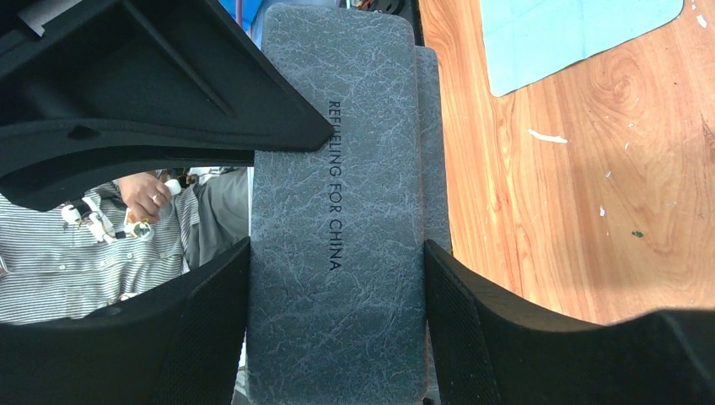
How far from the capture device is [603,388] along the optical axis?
0.146ft

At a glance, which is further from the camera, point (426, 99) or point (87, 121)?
point (426, 99)

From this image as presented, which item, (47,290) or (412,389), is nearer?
(412,389)

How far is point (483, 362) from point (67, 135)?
131 mm

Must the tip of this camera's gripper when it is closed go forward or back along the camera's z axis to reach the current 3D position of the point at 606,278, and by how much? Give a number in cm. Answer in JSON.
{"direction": "forward", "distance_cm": 9.9}

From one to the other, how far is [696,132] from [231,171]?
949 mm

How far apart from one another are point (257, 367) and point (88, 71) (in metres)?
0.115

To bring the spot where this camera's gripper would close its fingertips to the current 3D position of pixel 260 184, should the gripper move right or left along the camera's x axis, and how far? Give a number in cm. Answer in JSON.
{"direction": "left", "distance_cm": 2.9}

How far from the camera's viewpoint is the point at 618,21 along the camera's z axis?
0.250 metres

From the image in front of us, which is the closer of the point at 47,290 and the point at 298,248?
the point at 298,248

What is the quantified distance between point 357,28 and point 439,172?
7.0 centimetres

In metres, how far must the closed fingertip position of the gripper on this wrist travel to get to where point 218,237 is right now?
0.937

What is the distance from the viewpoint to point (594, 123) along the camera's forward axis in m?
0.260

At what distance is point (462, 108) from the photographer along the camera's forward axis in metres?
0.359

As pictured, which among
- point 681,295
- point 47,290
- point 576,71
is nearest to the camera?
point 681,295

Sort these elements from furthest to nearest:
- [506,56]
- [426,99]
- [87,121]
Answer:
1. [506,56]
2. [426,99]
3. [87,121]

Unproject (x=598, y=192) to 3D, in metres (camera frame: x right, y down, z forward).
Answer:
(0.173, -0.005, 0.255)

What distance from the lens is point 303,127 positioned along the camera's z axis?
5.29 inches

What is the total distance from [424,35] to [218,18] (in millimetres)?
333

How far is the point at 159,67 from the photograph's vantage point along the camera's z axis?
0.125 metres

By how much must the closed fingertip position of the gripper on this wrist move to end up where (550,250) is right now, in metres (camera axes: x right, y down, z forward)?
(0.159, 0.019, 0.132)

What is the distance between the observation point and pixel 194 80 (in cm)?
12.4

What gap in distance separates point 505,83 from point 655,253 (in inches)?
6.92

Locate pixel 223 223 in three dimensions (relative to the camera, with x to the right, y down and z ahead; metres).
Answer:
(-0.362, 0.063, 1.004)

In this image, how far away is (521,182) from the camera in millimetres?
303

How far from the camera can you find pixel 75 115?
111 mm

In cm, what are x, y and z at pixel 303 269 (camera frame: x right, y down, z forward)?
(-1.9, 2.5, 13.3)
